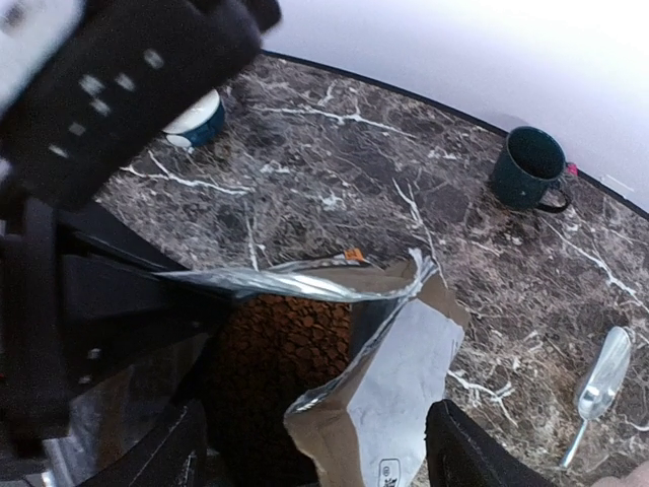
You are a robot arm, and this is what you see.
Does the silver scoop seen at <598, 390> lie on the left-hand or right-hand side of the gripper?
right

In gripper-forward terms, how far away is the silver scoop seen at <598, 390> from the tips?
roughly 0.129 metres

